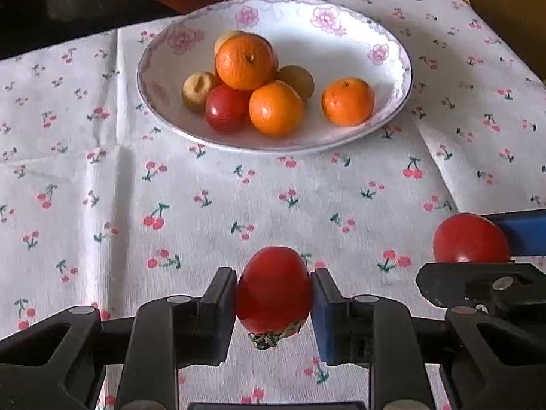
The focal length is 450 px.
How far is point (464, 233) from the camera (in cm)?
16.0
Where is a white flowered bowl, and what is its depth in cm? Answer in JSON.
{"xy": [374, 42], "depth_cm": 31.4}
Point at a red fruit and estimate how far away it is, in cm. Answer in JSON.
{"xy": [226, 107], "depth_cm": 26.0}
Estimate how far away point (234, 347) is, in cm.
19.0
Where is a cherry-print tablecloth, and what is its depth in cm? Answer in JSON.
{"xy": [39, 191], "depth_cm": 25.0}
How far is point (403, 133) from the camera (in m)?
0.283
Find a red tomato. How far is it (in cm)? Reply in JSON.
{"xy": [272, 290], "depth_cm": 13.5}
